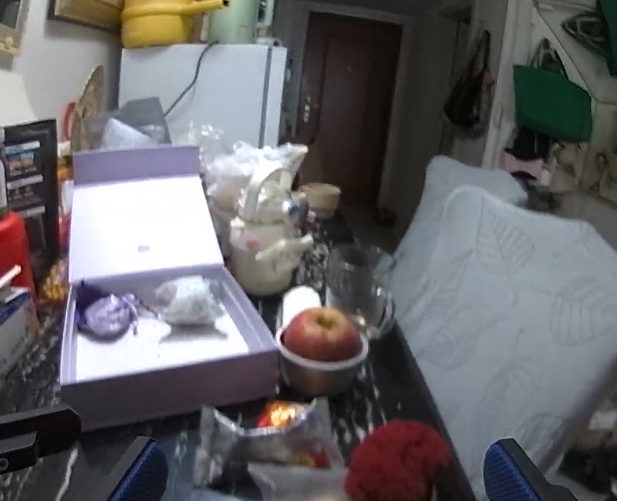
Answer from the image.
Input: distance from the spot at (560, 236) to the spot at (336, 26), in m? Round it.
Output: 3.82 meters
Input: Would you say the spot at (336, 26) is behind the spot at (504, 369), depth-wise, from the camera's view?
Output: Yes
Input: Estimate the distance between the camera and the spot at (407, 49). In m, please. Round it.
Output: 3.69 meters
